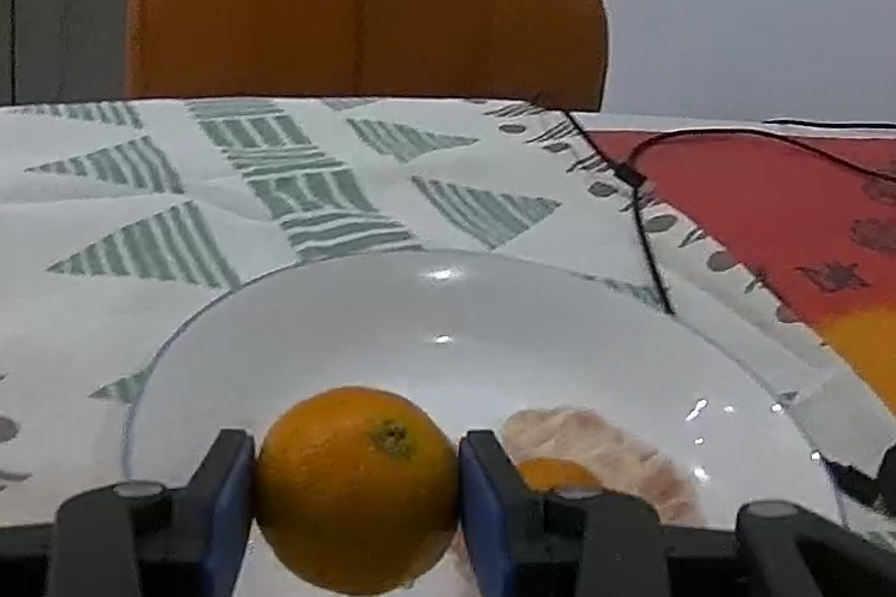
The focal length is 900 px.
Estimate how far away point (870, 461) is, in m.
0.306
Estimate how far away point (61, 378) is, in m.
0.296
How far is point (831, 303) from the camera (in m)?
0.440
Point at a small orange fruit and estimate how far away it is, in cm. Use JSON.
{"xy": [353, 469], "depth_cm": 12.7}
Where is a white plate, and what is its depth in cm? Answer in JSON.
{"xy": [479, 339], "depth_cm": 32.0}
